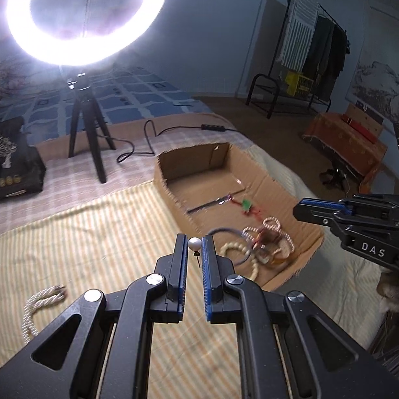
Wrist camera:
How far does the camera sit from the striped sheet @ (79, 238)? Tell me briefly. The distance between the lens and the striped sheet @ (79, 238) is 25 cm.
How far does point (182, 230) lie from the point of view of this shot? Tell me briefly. Point (182, 230) appears at a camera distance of 29 cm.
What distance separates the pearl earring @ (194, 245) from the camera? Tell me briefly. The distance between the lens and the pearl earring @ (194, 245) is 12 cm.
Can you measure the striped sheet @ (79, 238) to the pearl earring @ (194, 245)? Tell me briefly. The distance from the striped sheet @ (79, 238) to the pearl earring @ (194, 245) is 22 cm.
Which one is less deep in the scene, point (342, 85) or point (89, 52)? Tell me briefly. Of point (342, 85) and point (89, 52), nearest the camera position is point (89, 52).
